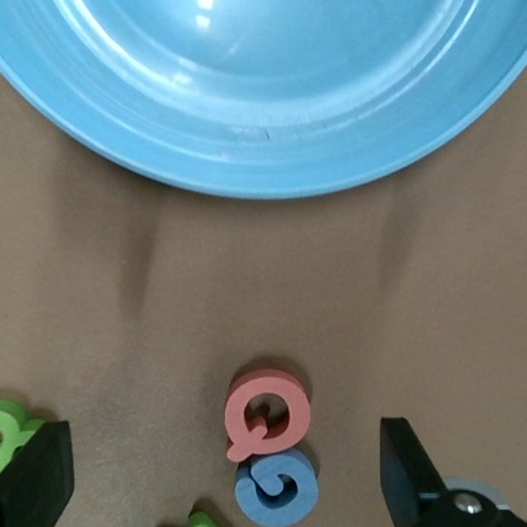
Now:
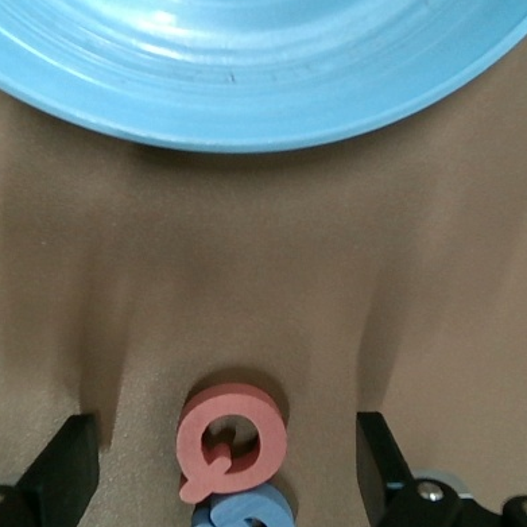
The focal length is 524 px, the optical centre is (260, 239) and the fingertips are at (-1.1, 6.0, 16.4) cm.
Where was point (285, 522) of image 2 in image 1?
[309, 478]
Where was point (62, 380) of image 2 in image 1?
[135, 366]
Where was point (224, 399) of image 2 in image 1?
[261, 381]
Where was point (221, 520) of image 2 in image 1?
[259, 476]
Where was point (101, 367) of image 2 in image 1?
[165, 356]
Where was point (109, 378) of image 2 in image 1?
[170, 364]
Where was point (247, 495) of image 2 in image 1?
[279, 456]
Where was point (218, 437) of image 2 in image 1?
[257, 411]
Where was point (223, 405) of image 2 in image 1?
[260, 385]
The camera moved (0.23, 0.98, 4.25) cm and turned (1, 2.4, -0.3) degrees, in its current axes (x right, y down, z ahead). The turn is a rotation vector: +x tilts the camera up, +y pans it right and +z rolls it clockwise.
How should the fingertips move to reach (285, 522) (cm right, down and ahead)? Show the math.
Match in image 1: (309, 478)
Lens distortion: small
Without the rotation = (309, 478) rotated by (-1, -2.4, 0.3) degrees = (286, 489)
Shift in y = 489 - 522 = -33 px
Pixels from centre = 489 - 239 = 250 px
Depth = (focal length × move down - pixels from centre × move ahead) / shift = (524 × 0.98 - 250 × 4.25) / (-33) = (513.52 - 1062.5) / (-33) = -548.98 / (-33) = 16.6 cm
Right of the camera = (x - centre x) × depth / focal length = (285 - 260) × 16.6 / 524 = 0.8 cm
Down from the camera = (y - centre y) × depth / focal length = (522 - 239) × 16.6 / 524 = 9.0 cm
From the fingertips = (right, down, depth) - fingertips = (0.8, 9.0, 16.6) - (-1.1, 6.0, 16.4) = (1.9, 3.0, 0.2) cm
Would the fingertips close on that exact spot? no
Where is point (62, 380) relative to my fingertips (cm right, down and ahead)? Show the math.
Match in image 1: (135, 366)
Lens distortion: small
Without the rotation = (135, 366) rotated by (-1, -2.4, 0.3) degrees = (110, 376)
Shift in x = 110 - 62 = 48 px
Pixels from centre = 110 - 260 = -150 px
Depth = (focal length × move right - pixels from centre × move ahead) / shift = (524 × 0.23 - (-150) × 4.25) / 48 = (120.52 - (-637.5)) / 48 = 758.02 / 48 = 15.8 cm
Right of the camera = (x - centre x) × depth / focal length = (62 - 260) × 15.8 / 524 = -6.0 cm
Down from the camera = (y - centre y) × depth / focal length = (380 - 239) × 15.8 / 524 = 4.3 cm
From the fingertips = (right, down, depth) - fingertips = (-6.0, 4.3, 15.8) - (-1.1, 6.0, 16.4) = (-4.9, -1.7, -0.6) cm
Would the fingertips close on that exact spot? maybe
